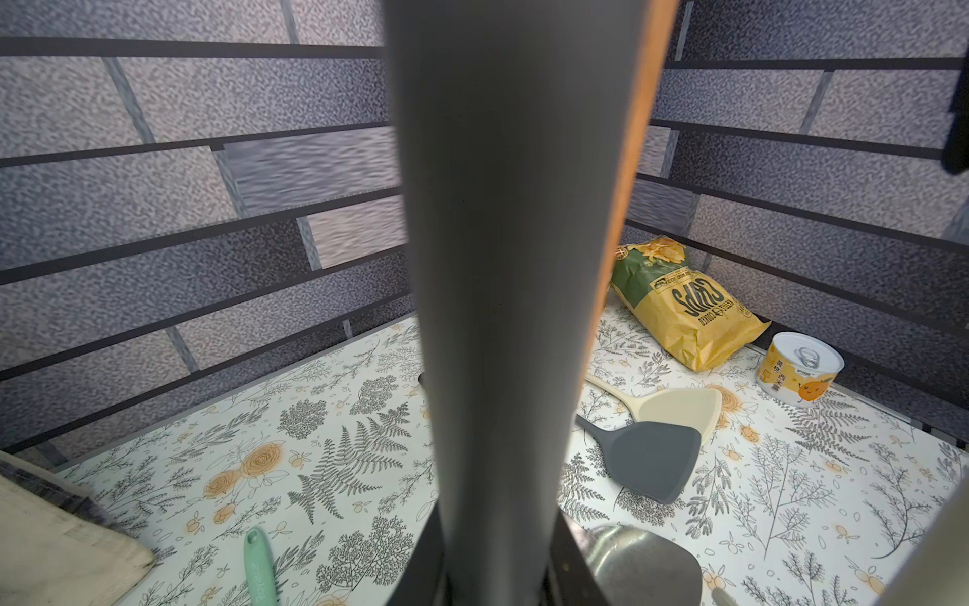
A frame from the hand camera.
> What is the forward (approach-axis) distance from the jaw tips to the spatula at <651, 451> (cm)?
20.0 centimetres.
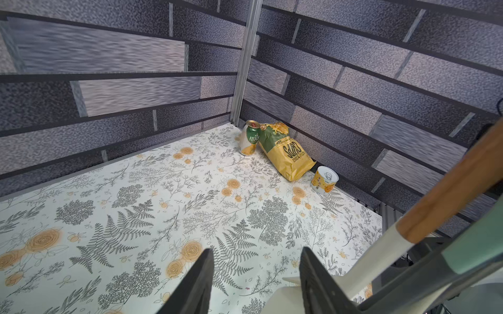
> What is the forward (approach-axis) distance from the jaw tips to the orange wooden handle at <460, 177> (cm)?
2.2 centimetres.
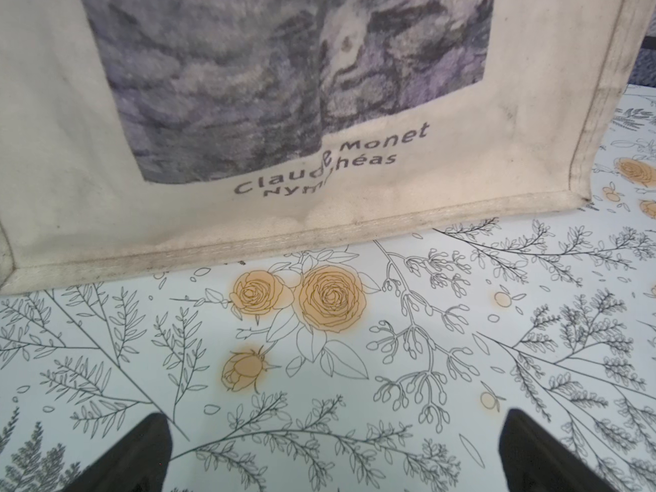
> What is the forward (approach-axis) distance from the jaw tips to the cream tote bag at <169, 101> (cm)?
4.5 centimetres.
